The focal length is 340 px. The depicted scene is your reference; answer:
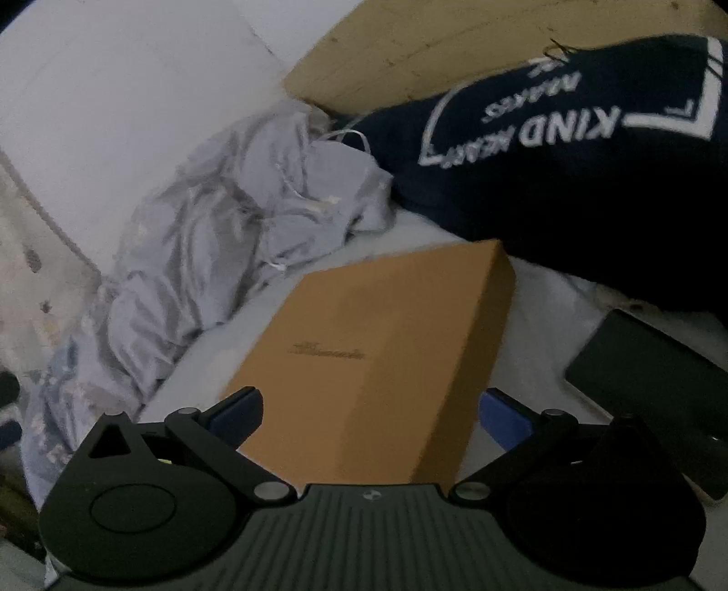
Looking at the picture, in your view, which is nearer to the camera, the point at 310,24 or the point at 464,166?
the point at 464,166

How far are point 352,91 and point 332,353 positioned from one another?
916 mm

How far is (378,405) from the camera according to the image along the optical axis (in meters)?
0.241

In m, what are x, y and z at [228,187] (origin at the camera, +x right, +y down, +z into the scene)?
(-0.391, -0.334, 0.800)

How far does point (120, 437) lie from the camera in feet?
0.226

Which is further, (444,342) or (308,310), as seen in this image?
(308,310)

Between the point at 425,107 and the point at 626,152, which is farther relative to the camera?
the point at 425,107

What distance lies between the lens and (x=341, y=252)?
603 millimetres

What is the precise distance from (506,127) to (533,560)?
1.264ft

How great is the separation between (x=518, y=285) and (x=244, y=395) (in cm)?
27.0

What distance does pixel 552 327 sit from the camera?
25.7cm

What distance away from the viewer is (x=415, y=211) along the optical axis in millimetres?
541

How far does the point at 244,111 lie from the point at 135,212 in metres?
0.562

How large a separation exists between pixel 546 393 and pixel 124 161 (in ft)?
4.520

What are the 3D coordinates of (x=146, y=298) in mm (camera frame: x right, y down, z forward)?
(-565, -34, 701)

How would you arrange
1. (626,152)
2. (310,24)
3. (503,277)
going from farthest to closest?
(310,24) → (503,277) → (626,152)

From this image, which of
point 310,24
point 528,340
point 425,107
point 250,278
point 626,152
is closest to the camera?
point 626,152

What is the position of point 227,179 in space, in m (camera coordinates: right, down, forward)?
(-0.403, -0.364, 0.816)

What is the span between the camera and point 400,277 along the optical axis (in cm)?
34.4

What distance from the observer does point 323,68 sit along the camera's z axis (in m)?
0.869

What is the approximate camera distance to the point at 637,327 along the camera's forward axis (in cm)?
20.1

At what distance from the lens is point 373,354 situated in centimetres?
28.4

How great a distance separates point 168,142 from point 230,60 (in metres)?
0.410
